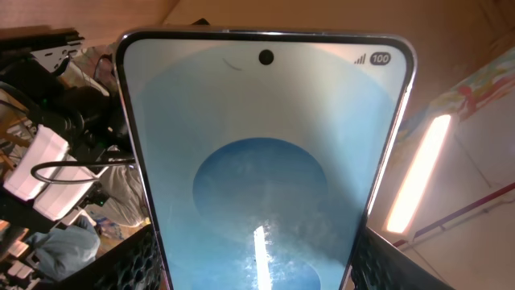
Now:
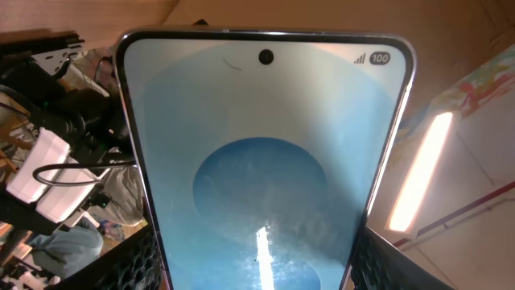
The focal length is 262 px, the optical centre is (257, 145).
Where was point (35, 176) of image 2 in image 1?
[32, 174]
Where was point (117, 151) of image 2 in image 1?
[116, 149]
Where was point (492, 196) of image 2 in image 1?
[489, 199]
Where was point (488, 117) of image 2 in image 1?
[486, 120]
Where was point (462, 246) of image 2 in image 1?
[459, 249]
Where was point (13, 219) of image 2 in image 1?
[10, 216]
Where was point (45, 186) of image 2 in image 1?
[43, 183]
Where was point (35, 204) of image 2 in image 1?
[32, 201]
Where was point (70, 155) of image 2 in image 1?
[68, 153]
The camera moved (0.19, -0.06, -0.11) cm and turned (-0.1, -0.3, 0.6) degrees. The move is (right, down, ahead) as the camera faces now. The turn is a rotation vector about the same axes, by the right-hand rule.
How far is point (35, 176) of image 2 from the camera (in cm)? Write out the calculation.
Same point in image 1: (32, 174)
Lens distortion: small
With the camera's turn undone = (32, 174) rotated by (0.1, 0.3, -0.6) degrees = (35, 176)
Parallax in x = 35 - 35 = 0 px, too small to triangulate
Estimated depth: about 43.5 cm
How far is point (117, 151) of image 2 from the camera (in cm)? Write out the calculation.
Same point in image 1: (116, 149)
Lens distortion: small
With the camera's turn undone = (116, 149) rotated by (0.1, 0.3, -0.6) degrees = (118, 150)
Parallax in x = 118 - 117 = 1 px, too small to triangulate
Estimated depth: about 41.4 cm
